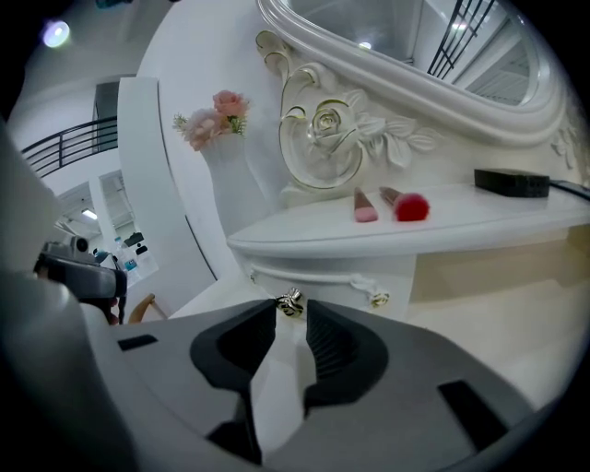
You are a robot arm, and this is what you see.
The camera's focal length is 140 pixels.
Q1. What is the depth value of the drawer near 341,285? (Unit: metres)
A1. Approx. 0.102 metres.

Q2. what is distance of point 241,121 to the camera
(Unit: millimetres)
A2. Approx. 174 millimetres.

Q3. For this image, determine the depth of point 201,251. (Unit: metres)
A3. Approx. 0.713 metres.

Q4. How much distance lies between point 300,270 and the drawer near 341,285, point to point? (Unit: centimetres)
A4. Approx. 3.6 centimetres.

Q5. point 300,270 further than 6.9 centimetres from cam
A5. Yep.

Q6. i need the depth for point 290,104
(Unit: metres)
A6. Approx. 0.162 metres.

